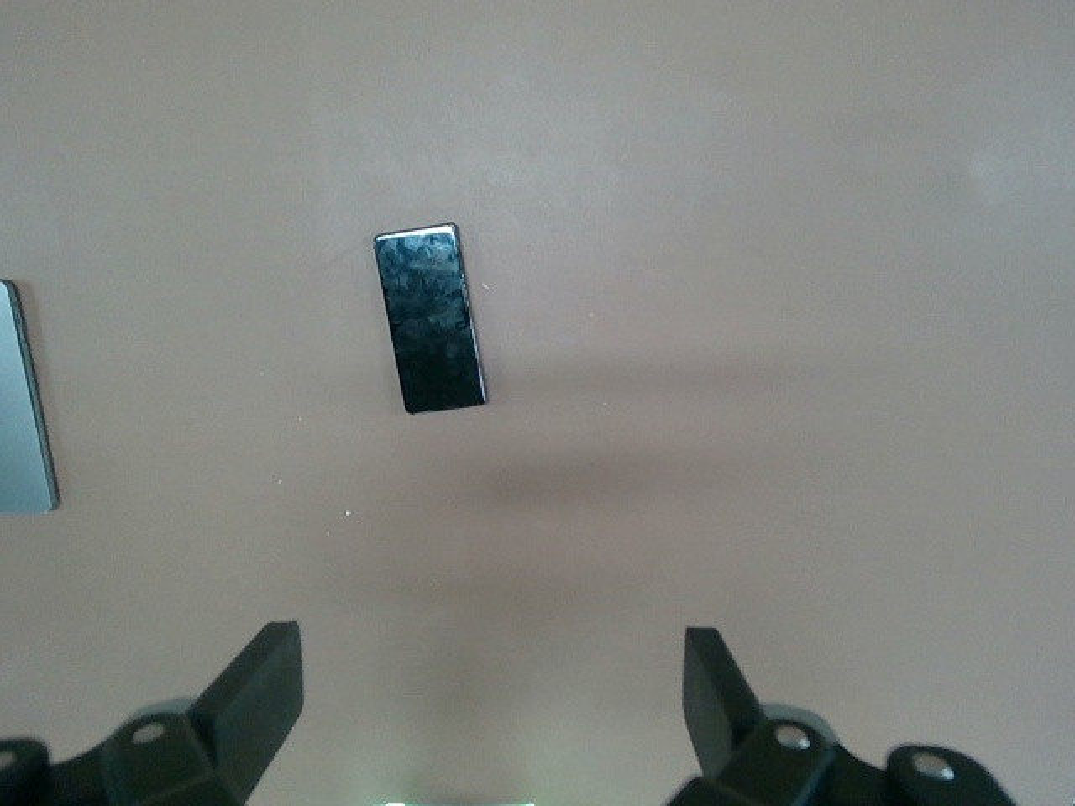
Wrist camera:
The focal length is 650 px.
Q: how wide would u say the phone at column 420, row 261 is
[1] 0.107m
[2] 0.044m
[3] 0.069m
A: [3] 0.069m
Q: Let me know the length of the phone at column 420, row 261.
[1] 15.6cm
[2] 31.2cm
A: [1] 15.6cm
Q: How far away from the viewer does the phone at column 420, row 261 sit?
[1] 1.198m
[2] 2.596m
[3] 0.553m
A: [3] 0.553m
